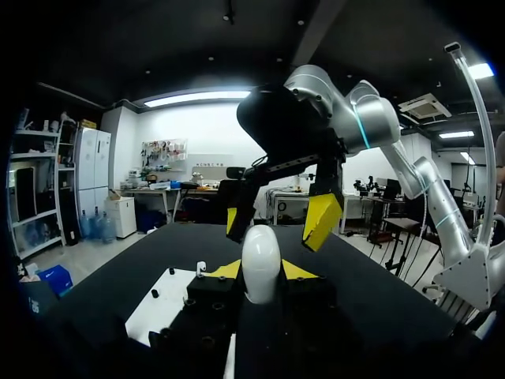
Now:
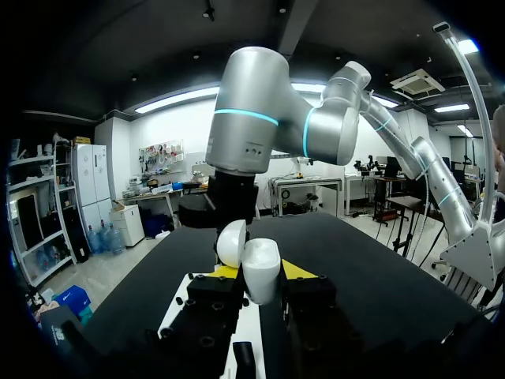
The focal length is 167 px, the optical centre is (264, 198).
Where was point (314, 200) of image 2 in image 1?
hidden
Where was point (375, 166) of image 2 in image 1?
[375, 188]
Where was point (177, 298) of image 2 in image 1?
[153, 290]
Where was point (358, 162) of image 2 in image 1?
[358, 181]
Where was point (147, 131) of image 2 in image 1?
[153, 126]
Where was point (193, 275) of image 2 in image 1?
[174, 271]
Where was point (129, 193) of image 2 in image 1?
[127, 185]
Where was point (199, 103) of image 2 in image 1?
[208, 105]
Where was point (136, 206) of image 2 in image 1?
[132, 198]
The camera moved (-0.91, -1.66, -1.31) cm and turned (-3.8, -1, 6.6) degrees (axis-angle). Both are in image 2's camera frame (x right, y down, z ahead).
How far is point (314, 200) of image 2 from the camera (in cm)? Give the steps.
Match in image 1: hidden, so can't triangulate
Estimated depth ≈ 308.7 cm
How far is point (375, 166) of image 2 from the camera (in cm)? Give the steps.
Match in image 1: (375, 188)
Lens distortion: too large to triangulate
Estimated depth ≈ 273.4 cm
